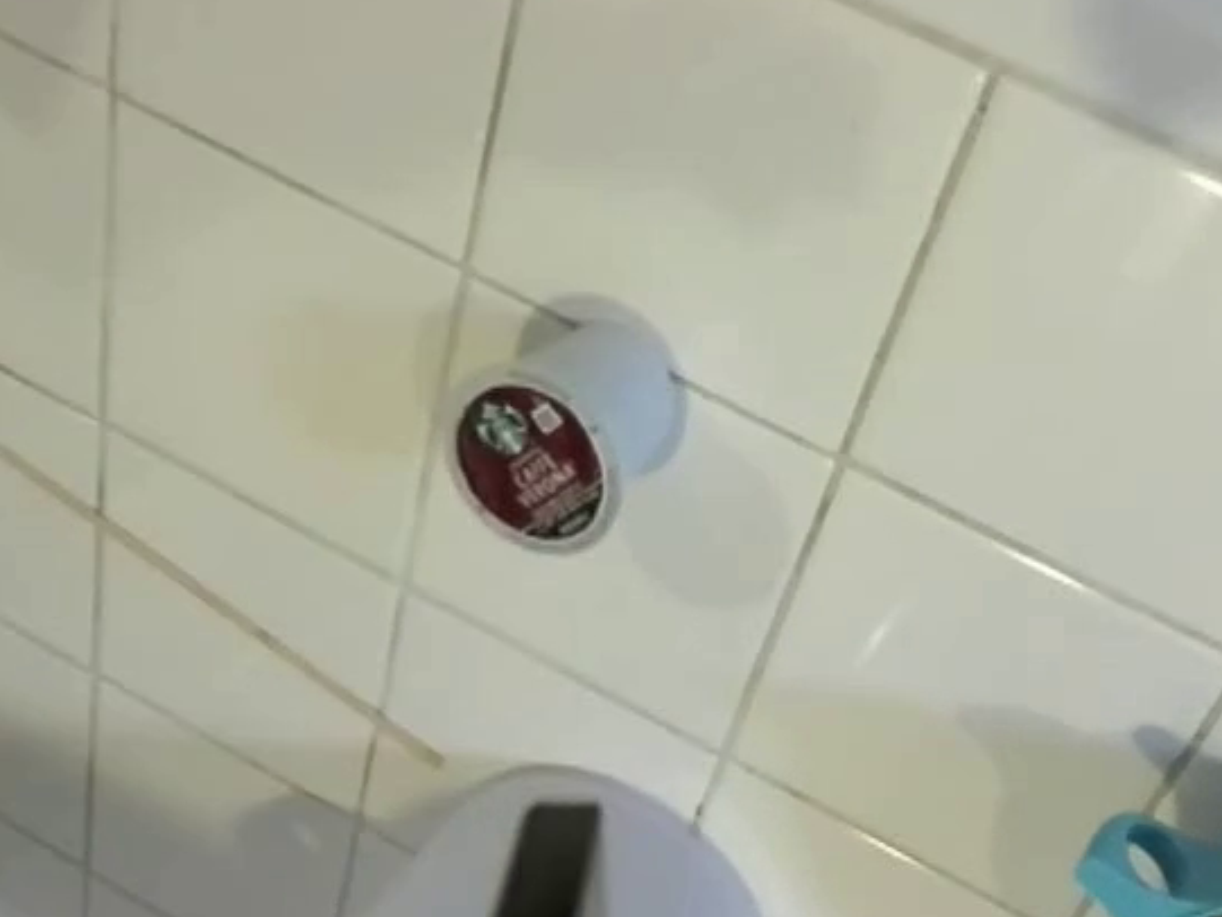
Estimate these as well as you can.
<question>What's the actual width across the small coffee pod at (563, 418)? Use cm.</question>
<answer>Just about 4.1 cm.</answer>
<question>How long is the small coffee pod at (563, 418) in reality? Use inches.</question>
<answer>Approximately 2.5 in.</answer>
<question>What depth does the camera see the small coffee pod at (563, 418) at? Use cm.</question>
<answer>The depth is 38.8 cm.</answer>
